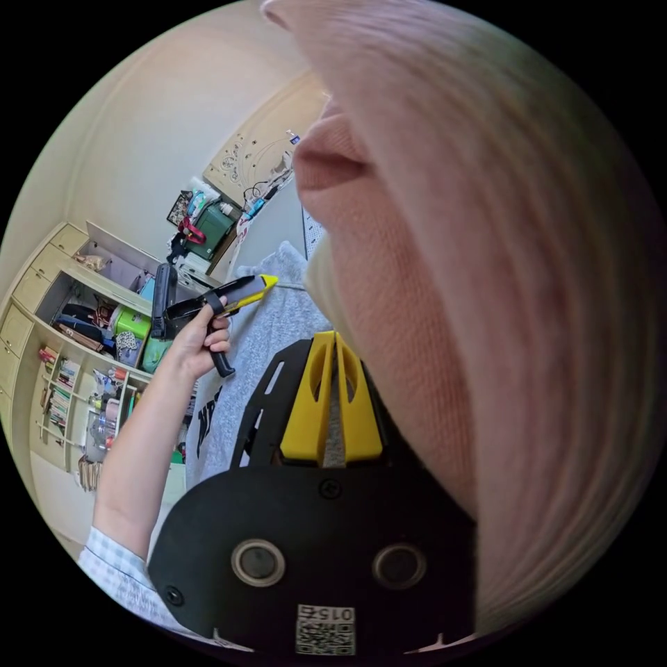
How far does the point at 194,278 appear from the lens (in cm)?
227.7

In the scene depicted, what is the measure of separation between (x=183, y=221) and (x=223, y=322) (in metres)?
2.718

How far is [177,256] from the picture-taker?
2066 millimetres

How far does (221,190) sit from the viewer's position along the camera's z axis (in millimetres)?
1948

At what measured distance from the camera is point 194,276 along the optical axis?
2.252m

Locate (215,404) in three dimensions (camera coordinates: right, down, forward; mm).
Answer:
(-362, 188, 500)

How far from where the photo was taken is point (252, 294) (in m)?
0.455

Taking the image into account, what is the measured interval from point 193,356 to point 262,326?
184 mm

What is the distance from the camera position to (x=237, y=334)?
583 millimetres

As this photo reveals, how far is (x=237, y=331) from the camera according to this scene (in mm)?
586

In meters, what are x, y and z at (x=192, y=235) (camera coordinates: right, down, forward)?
(-1.907, -1.390, 1.965)

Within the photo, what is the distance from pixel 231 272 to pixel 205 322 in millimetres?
1020

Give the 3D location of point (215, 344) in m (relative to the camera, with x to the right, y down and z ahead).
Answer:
(-0.281, 0.008, 0.405)

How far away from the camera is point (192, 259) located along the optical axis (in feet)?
7.148

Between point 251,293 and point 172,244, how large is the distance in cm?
282.4

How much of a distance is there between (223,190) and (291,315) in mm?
2910

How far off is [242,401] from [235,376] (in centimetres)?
10.3

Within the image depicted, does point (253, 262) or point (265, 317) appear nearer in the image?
point (265, 317)

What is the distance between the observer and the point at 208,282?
240.9 cm
